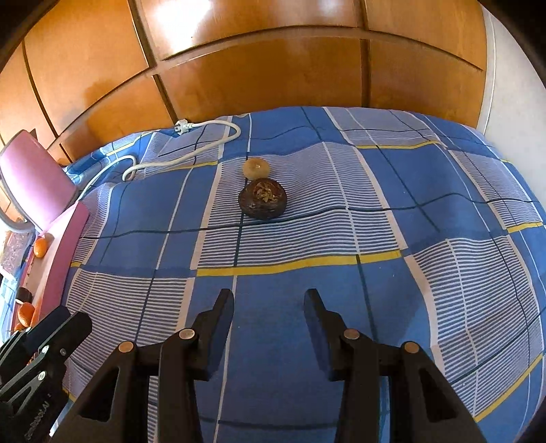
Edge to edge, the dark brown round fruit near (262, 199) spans 4.2 centimetres.
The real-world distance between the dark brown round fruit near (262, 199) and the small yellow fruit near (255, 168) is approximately 5.0 centimetres.
